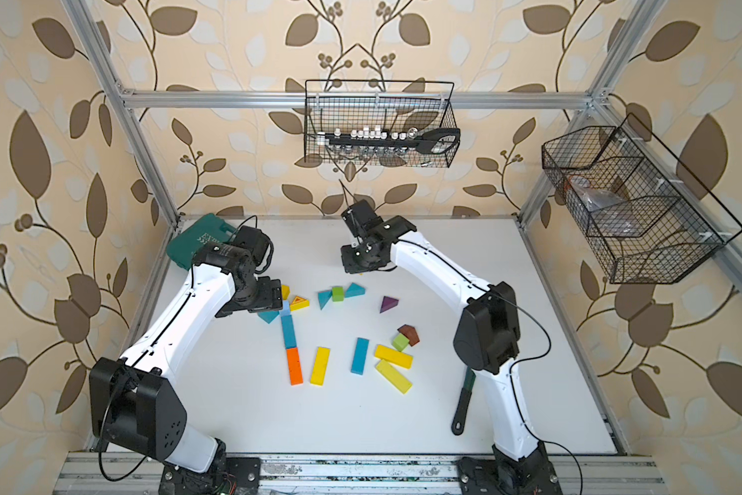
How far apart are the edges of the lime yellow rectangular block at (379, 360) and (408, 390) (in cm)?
9.5
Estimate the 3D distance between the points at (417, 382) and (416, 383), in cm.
0.4
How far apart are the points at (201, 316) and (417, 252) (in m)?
0.370
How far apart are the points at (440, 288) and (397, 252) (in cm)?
10.0
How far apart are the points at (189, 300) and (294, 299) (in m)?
0.509
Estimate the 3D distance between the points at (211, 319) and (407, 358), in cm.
54.9
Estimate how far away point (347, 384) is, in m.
0.886
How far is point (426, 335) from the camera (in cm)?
95.9
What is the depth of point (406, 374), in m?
0.899
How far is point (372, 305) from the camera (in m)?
1.010
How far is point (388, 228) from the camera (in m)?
0.698
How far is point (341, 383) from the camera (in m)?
0.886
